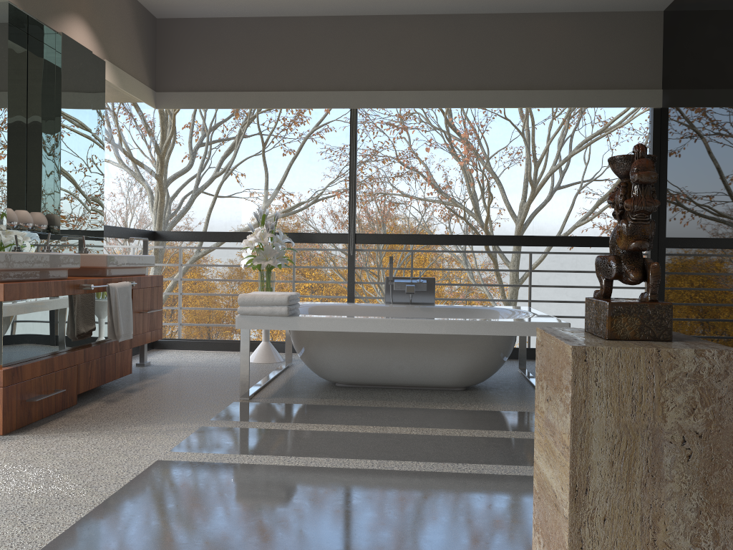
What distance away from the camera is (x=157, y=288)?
4672 mm

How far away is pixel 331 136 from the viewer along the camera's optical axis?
7756 mm

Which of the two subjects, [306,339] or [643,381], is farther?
[306,339]

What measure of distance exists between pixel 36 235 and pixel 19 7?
53.4 inches

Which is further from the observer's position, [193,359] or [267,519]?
[193,359]

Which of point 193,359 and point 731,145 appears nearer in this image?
point 731,145

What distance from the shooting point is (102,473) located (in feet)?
8.06

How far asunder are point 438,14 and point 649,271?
4.86 meters

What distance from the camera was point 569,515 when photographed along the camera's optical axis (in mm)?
1108

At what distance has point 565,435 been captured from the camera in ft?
3.74

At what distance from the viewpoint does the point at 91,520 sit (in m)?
2.02

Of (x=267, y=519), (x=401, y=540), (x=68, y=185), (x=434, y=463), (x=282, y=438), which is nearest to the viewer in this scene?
(x=401, y=540)

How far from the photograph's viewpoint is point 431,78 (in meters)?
5.54

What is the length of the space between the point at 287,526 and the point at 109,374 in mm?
2388

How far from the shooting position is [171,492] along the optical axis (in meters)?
2.27

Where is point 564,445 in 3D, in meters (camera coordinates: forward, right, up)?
(1.14, 0.36, -0.32)

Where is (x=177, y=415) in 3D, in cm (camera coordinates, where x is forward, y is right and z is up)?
(339, -101, -78)

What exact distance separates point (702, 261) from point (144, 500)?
4069 mm

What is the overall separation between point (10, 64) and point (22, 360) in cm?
202

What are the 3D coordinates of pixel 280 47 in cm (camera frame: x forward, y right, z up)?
(565, -76, 197)

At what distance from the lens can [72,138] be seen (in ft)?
14.2

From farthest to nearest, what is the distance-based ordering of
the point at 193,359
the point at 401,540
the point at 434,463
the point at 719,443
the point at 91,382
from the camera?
the point at 193,359 → the point at 91,382 → the point at 434,463 → the point at 401,540 → the point at 719,443

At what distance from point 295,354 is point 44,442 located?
2868mm
